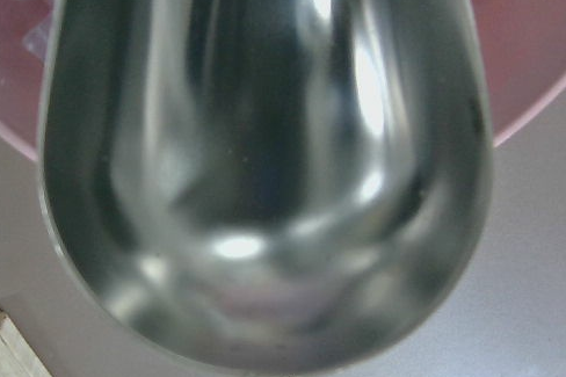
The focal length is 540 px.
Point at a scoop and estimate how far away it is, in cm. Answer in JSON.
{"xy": [265, 146], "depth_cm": 13.2}
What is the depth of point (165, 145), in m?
0.128
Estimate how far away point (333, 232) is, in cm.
13.1
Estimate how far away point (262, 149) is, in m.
0.132
